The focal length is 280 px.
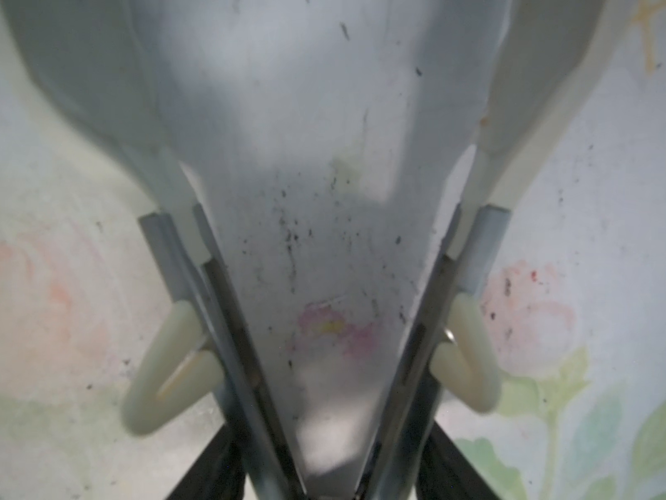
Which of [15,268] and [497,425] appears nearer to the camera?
[15,268]

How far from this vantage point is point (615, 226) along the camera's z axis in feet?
0.319

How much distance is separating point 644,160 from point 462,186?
2.39 inches

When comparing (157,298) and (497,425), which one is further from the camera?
(497,425)

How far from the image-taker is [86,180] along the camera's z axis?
7.6cm

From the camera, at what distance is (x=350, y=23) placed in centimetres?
7.7

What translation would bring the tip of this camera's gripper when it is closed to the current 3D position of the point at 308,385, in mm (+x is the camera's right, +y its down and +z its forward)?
(-5, -11, 2)

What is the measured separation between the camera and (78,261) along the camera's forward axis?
0.260ft

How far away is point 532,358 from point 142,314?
133mm

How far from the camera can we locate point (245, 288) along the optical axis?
0.086 m

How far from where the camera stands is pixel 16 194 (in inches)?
2.93

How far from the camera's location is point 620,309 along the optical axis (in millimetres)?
103

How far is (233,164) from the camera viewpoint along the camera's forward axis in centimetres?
8.0

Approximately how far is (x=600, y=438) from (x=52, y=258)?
20.5 cm

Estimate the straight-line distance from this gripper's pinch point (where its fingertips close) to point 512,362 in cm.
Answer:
7.1

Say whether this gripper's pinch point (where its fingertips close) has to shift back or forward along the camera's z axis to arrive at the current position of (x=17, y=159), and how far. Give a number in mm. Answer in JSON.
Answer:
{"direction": "back", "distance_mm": 19}

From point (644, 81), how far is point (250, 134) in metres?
0.118

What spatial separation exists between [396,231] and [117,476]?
12.4 cm

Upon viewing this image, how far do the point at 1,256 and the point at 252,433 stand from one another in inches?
3.32

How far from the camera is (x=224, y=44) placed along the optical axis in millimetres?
74

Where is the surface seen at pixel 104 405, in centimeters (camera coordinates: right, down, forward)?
(-7.5, 4.8, 8.8)

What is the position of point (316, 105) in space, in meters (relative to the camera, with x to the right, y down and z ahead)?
(-0.005, -0.037, 0.079)

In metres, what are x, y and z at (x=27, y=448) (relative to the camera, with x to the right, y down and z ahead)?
(-0.101, 0.061, 0.087)

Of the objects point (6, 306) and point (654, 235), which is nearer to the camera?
point (6, 306)

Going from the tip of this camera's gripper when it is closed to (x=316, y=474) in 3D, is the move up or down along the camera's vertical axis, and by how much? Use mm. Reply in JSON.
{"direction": "down", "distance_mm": 24}
